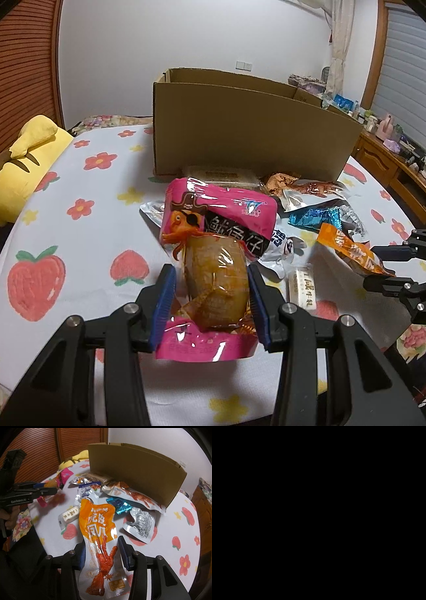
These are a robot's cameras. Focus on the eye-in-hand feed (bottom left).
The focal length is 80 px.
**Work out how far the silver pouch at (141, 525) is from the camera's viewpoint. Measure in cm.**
Close to 13.6cm.

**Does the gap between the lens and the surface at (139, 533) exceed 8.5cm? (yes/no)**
Yes

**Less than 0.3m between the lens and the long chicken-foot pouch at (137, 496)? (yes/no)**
Yes

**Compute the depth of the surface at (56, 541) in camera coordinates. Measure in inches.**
It's about 5.3in away.

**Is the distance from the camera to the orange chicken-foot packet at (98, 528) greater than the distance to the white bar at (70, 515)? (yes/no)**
No

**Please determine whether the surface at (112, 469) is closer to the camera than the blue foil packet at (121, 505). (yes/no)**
No

